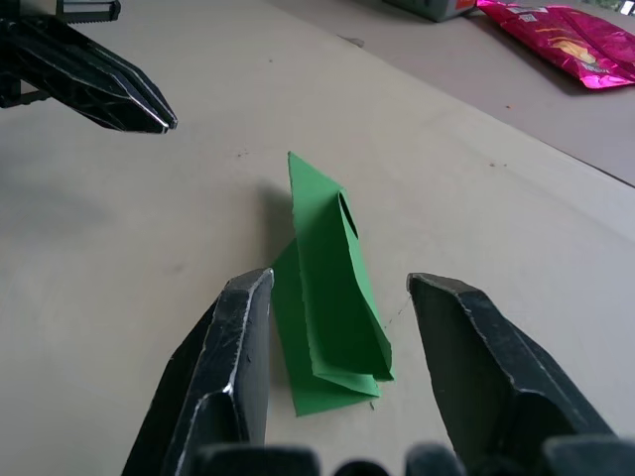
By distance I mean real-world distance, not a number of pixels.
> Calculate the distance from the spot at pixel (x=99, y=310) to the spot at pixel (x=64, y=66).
~10.4 centimeters
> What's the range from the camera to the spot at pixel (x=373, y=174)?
~23.3 centimeters
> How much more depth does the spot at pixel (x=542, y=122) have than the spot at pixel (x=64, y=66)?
~11.8 centimeters
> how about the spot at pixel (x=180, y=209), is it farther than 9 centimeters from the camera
yep
